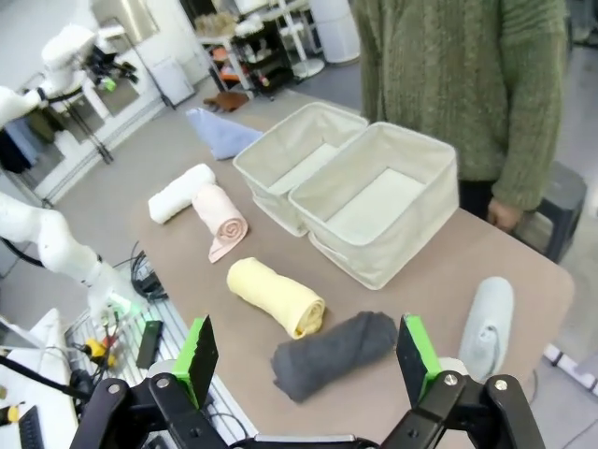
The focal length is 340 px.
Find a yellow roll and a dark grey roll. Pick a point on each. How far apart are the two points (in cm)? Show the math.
Yellow roll: pixel (275, 295), depth ≈ 60.2 cm
Dark grey roll: pixel (326, 354), depth ≈ 51.0 cm
Gap across the image ≈ 11.8 cm
Depth gap = 60.2 - 51.0 = 9.2 cm
Straight-line distance = √(gap across the image² + depth gap²) = √(11.8² + 9.2²) = 15.0 cm
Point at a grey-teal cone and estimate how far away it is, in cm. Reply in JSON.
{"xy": [487, 328], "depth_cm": 33.4}
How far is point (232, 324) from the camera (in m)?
0.69
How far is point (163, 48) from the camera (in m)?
3.63
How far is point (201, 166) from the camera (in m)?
0.97
